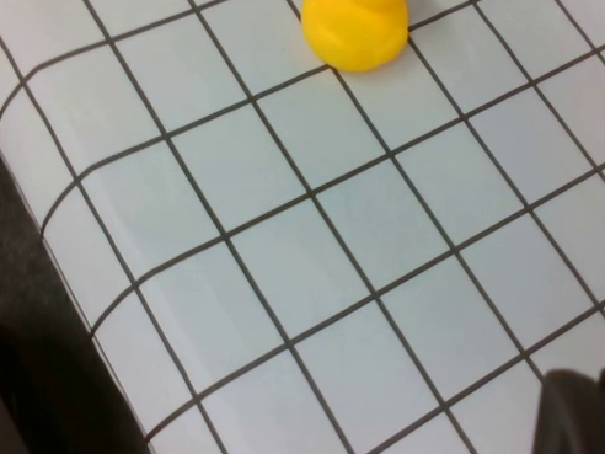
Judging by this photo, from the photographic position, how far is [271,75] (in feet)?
1.04

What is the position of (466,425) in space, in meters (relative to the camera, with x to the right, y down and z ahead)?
(0.059, 0.071, 0.271)

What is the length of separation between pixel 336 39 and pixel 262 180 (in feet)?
0.22

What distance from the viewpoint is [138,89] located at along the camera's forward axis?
1.001ft

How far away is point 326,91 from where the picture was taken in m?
0.32

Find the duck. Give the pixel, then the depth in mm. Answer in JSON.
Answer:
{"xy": [359, 6], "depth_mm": 305}

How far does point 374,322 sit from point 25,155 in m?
0.16

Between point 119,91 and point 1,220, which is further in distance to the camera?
point 1,220

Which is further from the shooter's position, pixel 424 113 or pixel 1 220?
pixel 1 220

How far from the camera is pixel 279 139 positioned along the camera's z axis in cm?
30.3

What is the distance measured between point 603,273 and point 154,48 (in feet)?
0.67

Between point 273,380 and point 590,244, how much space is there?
14.0 centimetres

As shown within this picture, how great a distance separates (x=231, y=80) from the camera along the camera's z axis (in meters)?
0.31

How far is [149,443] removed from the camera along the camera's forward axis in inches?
10.56

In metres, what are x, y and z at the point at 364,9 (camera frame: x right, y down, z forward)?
(0.025, -0.089, 0.305)

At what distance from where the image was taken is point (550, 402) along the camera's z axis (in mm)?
109

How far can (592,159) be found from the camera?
31.8 cm
